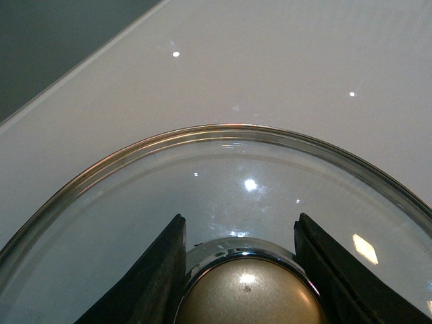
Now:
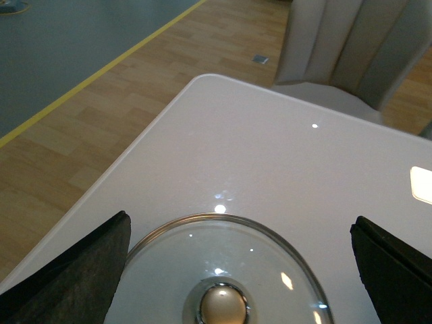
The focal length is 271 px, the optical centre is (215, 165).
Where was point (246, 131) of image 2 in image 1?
[282, 28]
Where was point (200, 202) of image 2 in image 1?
[205, 118]
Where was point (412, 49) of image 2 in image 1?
out of view
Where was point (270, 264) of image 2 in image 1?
[344, 221]
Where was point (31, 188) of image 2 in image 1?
hidden
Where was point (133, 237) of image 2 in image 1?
[79, 173]
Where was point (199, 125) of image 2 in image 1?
[209, 24]
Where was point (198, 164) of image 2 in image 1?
[205, 68]
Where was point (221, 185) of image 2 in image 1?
[241, 94]
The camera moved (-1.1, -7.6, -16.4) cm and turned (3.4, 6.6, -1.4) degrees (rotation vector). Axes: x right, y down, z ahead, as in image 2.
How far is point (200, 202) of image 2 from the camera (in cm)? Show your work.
In image 1: (205, 118)
Lens distortion: small
Corrected for the turn = (205, 118) rotated by (-3.4, -6.6, 1.4) degrees = (175, 133)
Parallax in y = 133 - 202 = -69 px
Pixels from centre = 133 - 165 = -32 px
Depth = (focal length * move down - pixels from centre * move ahead) / parallax = (271 * (-7.6) - (-32) * (-16.4)) / (-69) = (-2059.6 - 524.8) / (-69) = -2584.4 / (-69) = 37.5 cm
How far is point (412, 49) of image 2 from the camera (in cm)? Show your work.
In image 1: out of view, so can't triangulate
Depth by eye ~ 90.0 cm
